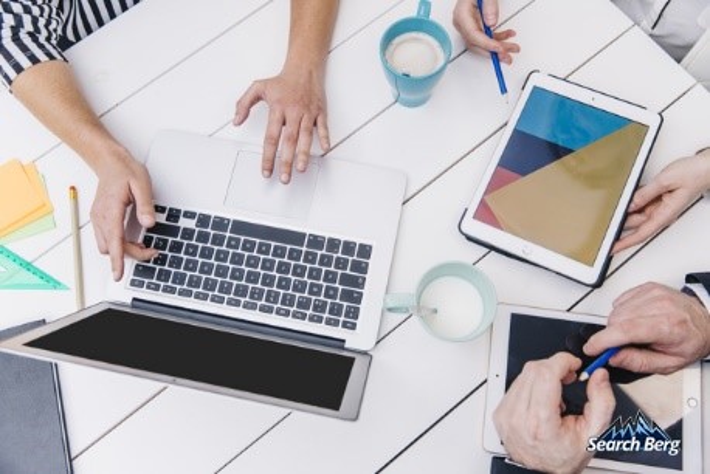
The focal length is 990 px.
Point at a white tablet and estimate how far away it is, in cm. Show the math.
Pixel: (561, 178)
Edge pixels: (521, 257), (605, 95)
Apparent span = sqrt((605 - 521)^2 + (257 - 95)^2) = 182 px
Actual span: about 21.7 cm
Distance = focal length * actual span / apparent span = 990 * 21.7 / 182 = 118.0 cm
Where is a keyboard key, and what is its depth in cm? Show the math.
Pixel: (267, 233)
Edge pixels: (230, 226), (304, 240)
Apparent span = sqrt((304 - 230)^2 + (240 - 226)^2) = 75 px
Actual span: about 9.0 cm
Distance = focal length * actual span / apparent span = 990 * 9.0 / 75 = 118.8 cm
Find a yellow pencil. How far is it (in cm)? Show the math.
Pixel: (76, 248)
Edge pixels: (73, 186), (81, 309)
Apparent span = sqrt((81 - 73)^2 + (309 - 186)^2) = 123 px
Actual span: about 14.8 cm
Distance = focal length * actual span / apparent span = 990 * 14.8 / 123 = 119.1 cm
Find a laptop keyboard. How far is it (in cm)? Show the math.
Pixel: (256, 268)
Edge pixels: (144, 243), (361, 287)
Apparent span = sqrt((361 - 144)^2 + (287 - 243)^2) = 221 px
Actual span: about 26.0 cm
Distance = focal length * actual span / apparent span = 990 * 26.0 / 221 = 116.5 cm
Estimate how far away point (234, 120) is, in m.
1.229
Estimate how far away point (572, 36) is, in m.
1.254
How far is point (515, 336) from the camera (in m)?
1.143
